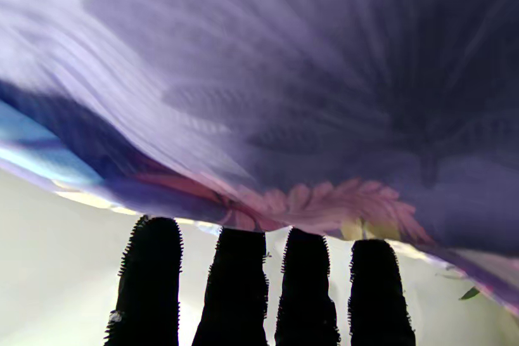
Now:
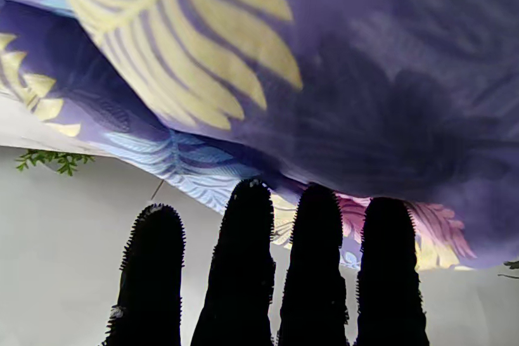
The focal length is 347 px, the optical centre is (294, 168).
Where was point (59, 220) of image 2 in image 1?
[15, 206]
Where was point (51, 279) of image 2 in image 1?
[4, 263]
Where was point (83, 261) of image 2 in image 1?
[38, 247]
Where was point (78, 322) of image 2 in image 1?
[29, 306]
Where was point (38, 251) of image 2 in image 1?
out of view
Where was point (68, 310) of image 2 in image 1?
[20, 294]
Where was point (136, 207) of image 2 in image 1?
hidden
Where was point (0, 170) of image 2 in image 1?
out of view
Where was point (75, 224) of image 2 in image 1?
[31, 210]
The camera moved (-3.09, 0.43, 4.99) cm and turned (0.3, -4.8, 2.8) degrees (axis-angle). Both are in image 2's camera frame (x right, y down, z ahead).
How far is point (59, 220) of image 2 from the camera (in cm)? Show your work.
Match in image 1: (15, 206)
Lens distortion: small
Corrected for the turn = (15, 206) rotated by (-0.3, 4.8, -2.8) degrees = (62, 218)
Parallax in x = 62 − 59 = 3 px, too small to triangulate
Depth by eye ≈ 57.0 cm
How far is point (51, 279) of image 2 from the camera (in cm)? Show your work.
Match in image 1: (4, 263)
Lens distortion: small
Corrected for the turn = (4, 263) rotated by (-0.3, 4.8, -2.8) degrees = (54, 272)
Parallax in y = 272 − 279 = -7 px, too small to triangulate
Depth by eye ≈ 54.3 cm
